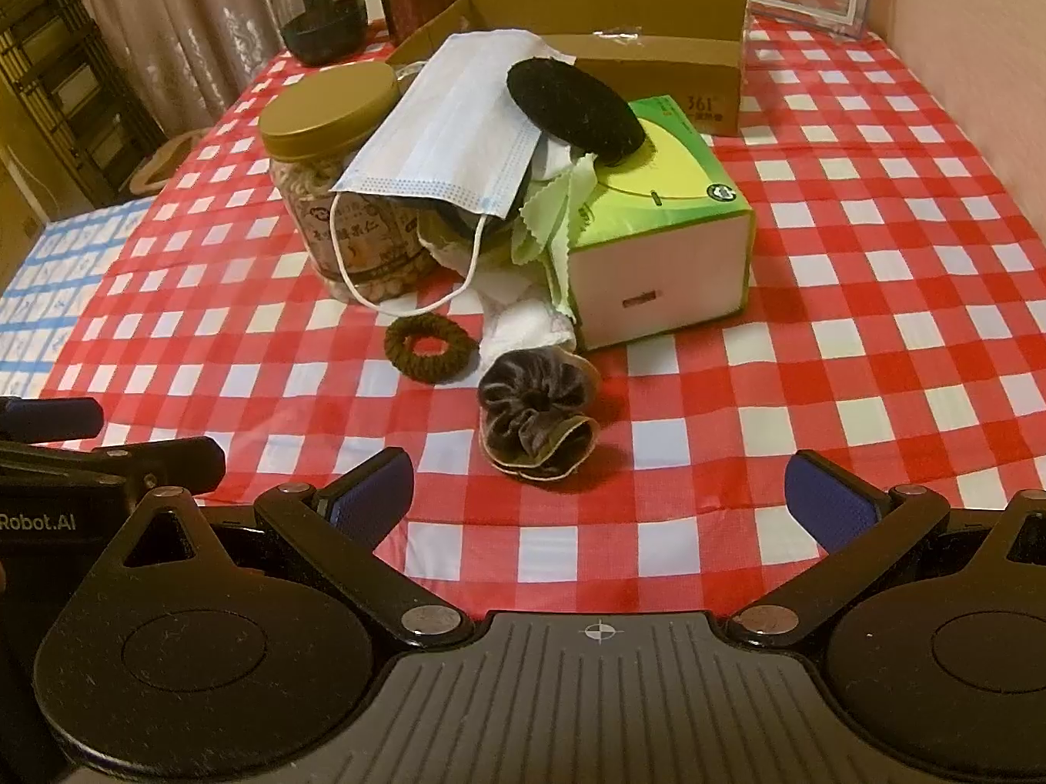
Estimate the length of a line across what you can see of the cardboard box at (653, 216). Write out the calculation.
True size: about 8.2 cm
Edges: (579, 232), (743, 198)
Size in pixels = sqrt((743 - 579)^2 + (232 - 198)^2) = 167 px
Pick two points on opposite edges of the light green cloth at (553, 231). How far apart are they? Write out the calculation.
True size: about 3.0 cm
Edges: (513, 225), (577, 236)
Size in pixels = sqrt((577 - 513)^2 + (236 - 225)^2) = 65 px
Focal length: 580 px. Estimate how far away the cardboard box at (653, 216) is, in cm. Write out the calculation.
Distance from the camera = focal length * true size / size in pixels = 580 * 8.2 / 167 = 28.5 cm
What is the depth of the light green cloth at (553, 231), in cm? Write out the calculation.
Distance from the camera = focal length * true size / size in pixels = 580 * 3.0 / 65 = 26.8 cm
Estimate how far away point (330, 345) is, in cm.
34.5
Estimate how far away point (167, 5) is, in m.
1.348
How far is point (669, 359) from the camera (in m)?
0.312
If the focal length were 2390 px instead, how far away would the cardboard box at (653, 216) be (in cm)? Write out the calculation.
Distance from the camera = focal length * true size / size in pixels = 2390 * 8.2 / 167 = 117.4 cm
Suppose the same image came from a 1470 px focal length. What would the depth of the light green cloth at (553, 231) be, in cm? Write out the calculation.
Distance from the camera = focal length * true size / size in pixels = 1470 * 3.0 / 65 = 67.8 cm
